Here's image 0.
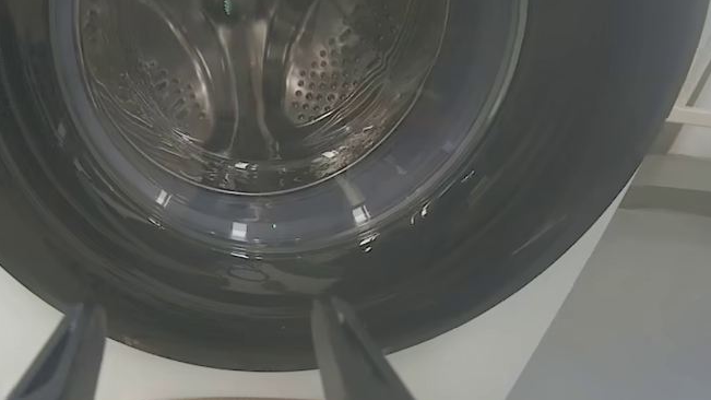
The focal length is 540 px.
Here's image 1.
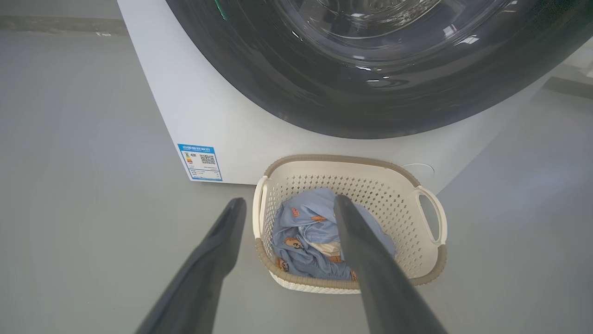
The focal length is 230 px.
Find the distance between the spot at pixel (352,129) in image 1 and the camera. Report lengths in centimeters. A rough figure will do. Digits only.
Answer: 32
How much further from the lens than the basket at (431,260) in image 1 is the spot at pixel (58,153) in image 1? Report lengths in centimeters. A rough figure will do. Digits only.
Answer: 19
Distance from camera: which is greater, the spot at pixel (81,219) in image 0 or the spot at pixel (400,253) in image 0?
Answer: spot at pixel (400,253) in image 0
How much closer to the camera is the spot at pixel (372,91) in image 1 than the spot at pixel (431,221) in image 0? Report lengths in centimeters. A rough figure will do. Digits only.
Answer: 12
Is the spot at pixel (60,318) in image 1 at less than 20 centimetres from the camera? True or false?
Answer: false
